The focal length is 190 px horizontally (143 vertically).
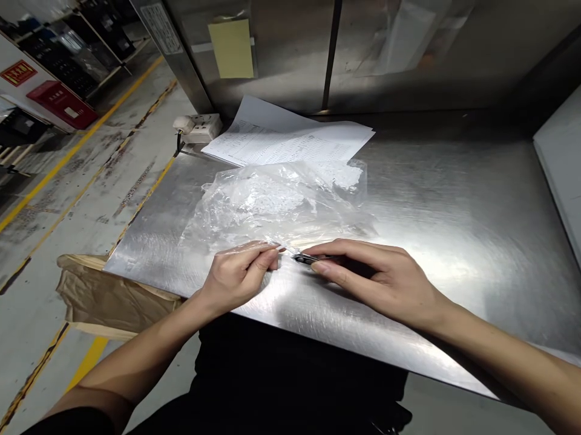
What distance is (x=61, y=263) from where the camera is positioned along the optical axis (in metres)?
0.422

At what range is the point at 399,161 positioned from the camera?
37.6 centimetres

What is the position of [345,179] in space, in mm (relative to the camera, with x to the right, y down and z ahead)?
(90, -87, 357)

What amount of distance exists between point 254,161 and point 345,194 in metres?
0.203

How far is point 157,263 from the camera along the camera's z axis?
29.5cm

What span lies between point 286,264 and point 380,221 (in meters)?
0.165

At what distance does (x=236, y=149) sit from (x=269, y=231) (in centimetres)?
26.6

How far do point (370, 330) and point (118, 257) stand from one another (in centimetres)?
43.0

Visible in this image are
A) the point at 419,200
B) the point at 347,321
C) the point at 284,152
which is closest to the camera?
the point at 347,321

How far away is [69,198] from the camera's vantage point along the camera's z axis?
138.1 centimetres

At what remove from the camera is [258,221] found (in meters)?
0.324

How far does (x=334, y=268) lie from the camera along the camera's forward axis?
0.215 meters

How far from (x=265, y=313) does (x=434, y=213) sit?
12.17 inches

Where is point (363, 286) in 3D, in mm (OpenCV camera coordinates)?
(66, 86, 202)

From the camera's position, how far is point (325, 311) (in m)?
0.267

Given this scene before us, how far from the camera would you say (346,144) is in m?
0.400

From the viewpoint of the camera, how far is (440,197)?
1.136ft

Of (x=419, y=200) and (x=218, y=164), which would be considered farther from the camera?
(x=218, y=164)

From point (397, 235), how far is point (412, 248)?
2.8cm

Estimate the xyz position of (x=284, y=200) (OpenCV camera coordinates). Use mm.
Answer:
(-12, -41, 342)

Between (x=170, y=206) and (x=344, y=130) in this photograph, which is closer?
(x=170, y=206)

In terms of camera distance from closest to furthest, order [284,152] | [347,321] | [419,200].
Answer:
[347,321]
[419,200]
[284,152]

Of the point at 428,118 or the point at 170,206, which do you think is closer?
the point at 170,206
